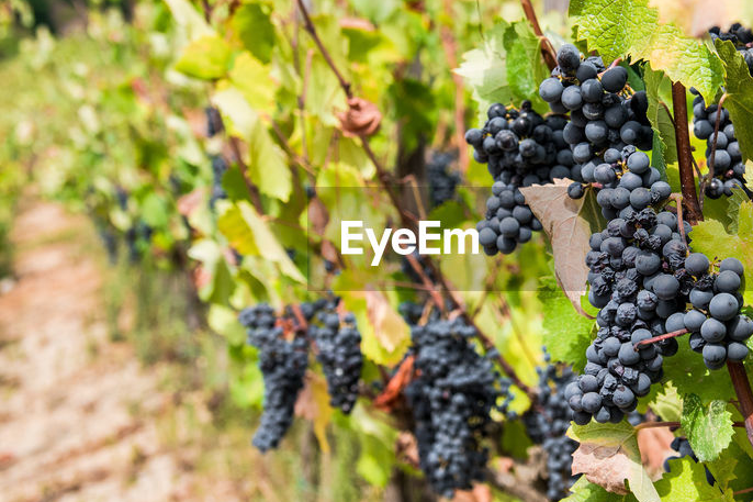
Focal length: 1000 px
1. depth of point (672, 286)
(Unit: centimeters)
Looking through the camera, point (672, 286) is about 53.0 centimeters away.
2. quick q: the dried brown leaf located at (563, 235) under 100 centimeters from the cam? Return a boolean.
true
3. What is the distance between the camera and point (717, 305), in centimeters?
Measured from the camera, point (717, 305) is 52.2 centimeters away.
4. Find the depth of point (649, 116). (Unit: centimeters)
The image puts point (649, 116) at a depth of 57.1 centimeters.
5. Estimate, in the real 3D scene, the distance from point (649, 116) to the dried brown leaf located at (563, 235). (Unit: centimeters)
The segment joining point (649, 116) and the dried brown leaf located at (563, 235) has a length of 9.4 centimeters.
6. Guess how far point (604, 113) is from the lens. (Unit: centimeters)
In this image, the depth of point (604, 113) is roughly 58.3 centimeters.
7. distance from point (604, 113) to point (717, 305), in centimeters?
The distance separating point (604, 113) and point (717, 305) is roughly 13.4 centimeters.
